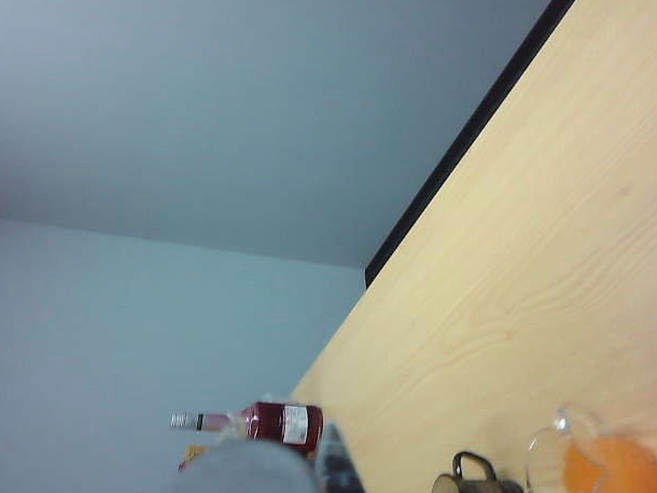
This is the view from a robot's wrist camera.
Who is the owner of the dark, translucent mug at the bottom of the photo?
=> The photo does not show who owns the mug, so I cannot tell.
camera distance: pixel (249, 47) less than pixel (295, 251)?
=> yes
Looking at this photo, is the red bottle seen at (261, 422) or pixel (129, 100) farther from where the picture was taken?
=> Pixel (129, 100), I'd say.
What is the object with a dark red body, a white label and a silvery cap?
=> It is a bottle.
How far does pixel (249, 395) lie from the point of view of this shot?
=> The depth is 2.08 meters.
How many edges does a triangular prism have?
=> A triangular prism has nine edges.
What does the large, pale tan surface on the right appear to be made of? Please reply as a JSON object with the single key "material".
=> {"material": "wood"}
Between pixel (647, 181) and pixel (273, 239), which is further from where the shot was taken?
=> Pixel (273, 239) is farther.
